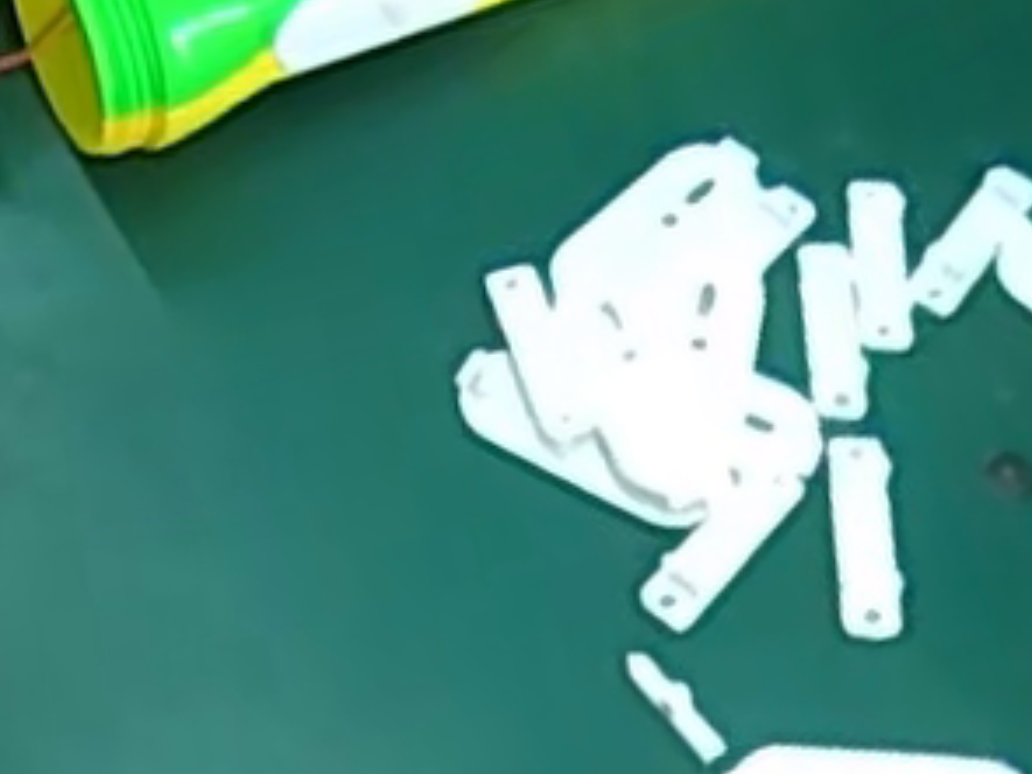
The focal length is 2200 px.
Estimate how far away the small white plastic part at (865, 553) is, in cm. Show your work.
Endpoints: (856, 435), (875, 644)
Real span ≈ 3.6 cm
Span in pixels = √((875 - 856)² + (644 - 435)²) = 210 px
Distance = focal length × real span / span in pixels = 2200 × 3.6 / 210 = 37.7 cm
